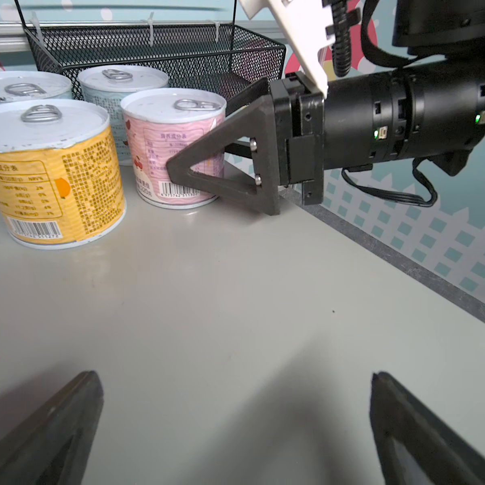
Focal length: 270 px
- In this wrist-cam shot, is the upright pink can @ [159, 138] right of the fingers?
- No
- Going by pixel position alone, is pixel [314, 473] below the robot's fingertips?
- Yes
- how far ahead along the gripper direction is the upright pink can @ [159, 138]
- 4.9 inches
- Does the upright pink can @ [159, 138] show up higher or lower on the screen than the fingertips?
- Higher
